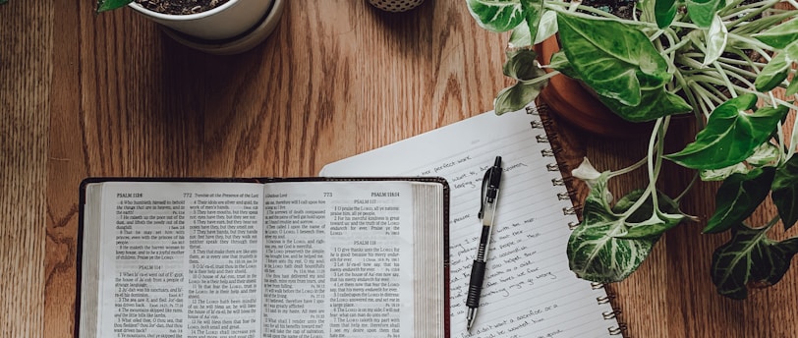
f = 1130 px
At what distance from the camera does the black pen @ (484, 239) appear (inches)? 36.3 inches
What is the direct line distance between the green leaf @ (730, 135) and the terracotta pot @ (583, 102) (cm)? 19.6 centimetres
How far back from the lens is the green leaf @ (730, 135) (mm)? 688 millimetres
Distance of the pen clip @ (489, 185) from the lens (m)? 0.923 metres
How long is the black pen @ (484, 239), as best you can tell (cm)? 14.3 centimetres
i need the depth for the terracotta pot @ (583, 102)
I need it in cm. 87.2 centimetres
